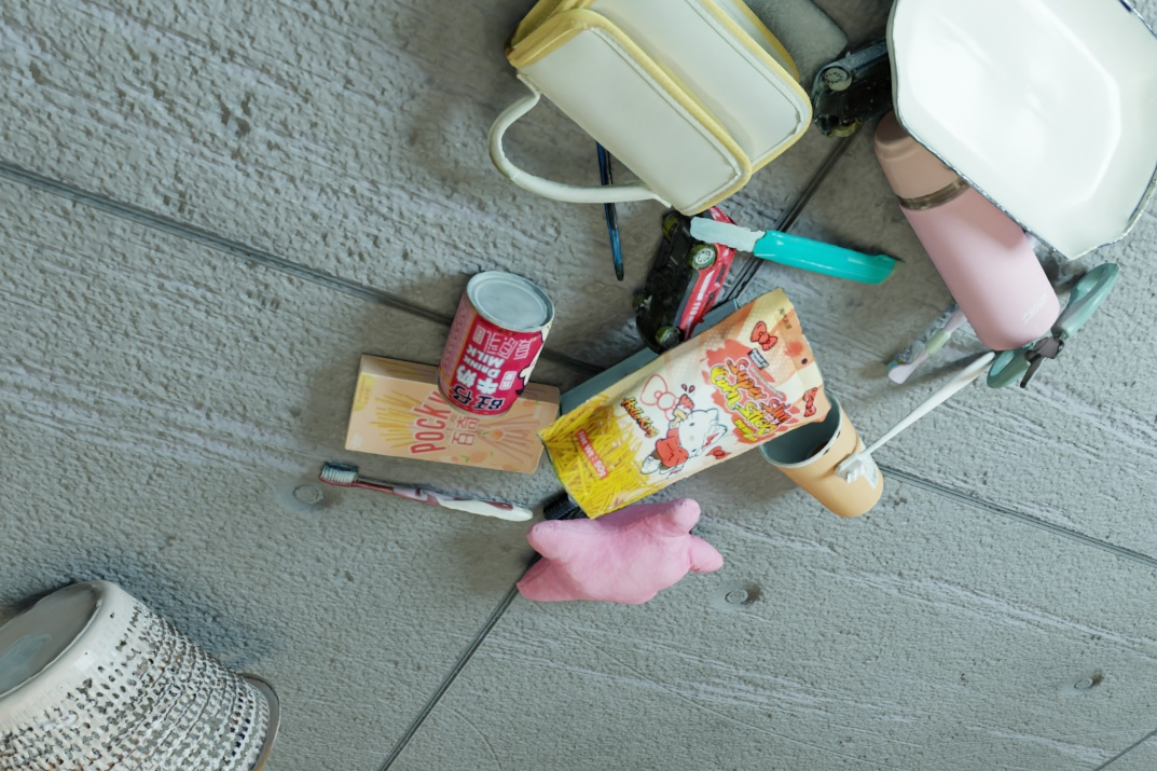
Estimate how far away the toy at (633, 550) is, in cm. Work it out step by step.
Opposite edges: (517, 588), (718, 551)
Real size ≈ 18.9 cm
Size in pixels = sqrt((718 - 517)^2 + (588 - 551)^2) = 204 px
Focal length ≈ 990 px
Depth = focal length * real size / size in pixels = 990 * 18.9 / 204 = 91.7 cm
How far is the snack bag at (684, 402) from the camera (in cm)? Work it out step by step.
Opposite edges: (550, 464), (810, 348)
Real size ≈ 21.4 cm
Size in pixels = sqrt((810 - 550)^2 + (464 - 348)^2) = 285 px
Depth = focal length * real size / size in pixels = 990 * 21.4 / 285 = 74.3 cm
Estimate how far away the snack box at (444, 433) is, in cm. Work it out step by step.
Opposite edges: (354, 387), (553, 420)
Real size ≈ 16.3 cm
Size in pixels = sqrt((553 - 354)^2 + (420 - 387)^2) = 202 px
Depth = focal length * real size / size in pixels = 990 * 16.3 / 202 = 79.9 cm
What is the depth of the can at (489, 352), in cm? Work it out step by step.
Opposite edges: (520, 276), (465, 411)
Real size ≈ 10.8 cm
Size in pixels = sqrt((520 - 465)^2 + (411 - 276)^2) = 146 px
Depth = focal length * real size / size in pixels = 990 * 10.8 / 146 = 73.2 cm
